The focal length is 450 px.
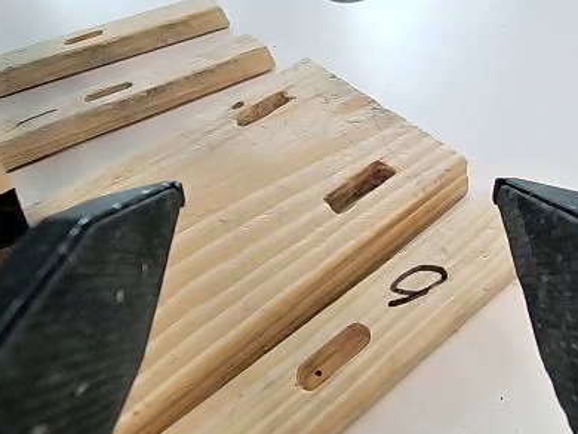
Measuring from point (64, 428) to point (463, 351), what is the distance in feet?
0.50

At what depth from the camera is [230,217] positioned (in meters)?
0.22

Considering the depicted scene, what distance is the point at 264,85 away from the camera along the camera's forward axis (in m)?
0.28

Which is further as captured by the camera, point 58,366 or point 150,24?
point 150,24

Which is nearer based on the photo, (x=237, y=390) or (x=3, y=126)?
(x=237, y=390)

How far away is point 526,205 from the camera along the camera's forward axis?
85 millimetres

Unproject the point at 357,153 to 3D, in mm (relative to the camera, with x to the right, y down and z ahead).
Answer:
(36, -34, 230)

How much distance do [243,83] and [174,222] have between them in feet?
0.81

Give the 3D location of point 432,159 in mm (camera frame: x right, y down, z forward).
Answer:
(72, -29, 218)

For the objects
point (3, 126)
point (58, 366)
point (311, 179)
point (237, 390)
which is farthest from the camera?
point (3, 126)

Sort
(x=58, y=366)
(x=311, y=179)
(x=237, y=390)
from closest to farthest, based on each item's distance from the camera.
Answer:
(x=58, y=366) → (x=237, y=390) → (x=311, y=179)

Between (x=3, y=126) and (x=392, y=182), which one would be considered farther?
(x=3, y=126)

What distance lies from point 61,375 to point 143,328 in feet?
0.07

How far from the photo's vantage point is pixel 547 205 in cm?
7.6

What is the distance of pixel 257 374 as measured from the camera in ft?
0.59

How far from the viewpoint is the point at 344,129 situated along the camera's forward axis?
9.59 inches

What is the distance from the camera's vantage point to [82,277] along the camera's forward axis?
6.9 cm

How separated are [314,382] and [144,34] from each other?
0.32 m

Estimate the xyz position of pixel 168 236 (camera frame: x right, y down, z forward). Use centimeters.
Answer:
(-2.5, 0.4, 9.9)

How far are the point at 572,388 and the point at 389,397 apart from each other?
4.35 inches

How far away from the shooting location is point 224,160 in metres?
0.25

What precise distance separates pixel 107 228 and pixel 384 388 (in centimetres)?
13.2

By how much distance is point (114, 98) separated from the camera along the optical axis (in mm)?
309
